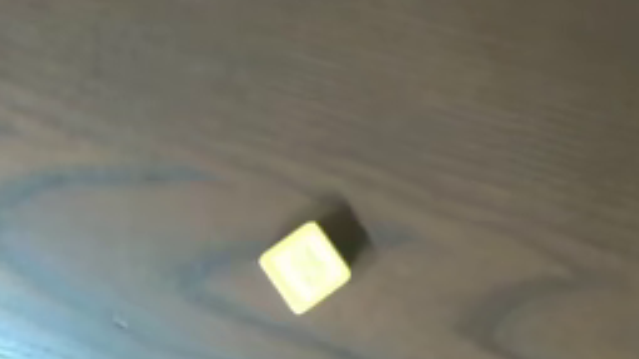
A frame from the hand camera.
1. I need the width of the block at (304, 264).
A) 5.7 cm
B) 3.0 cm
B)
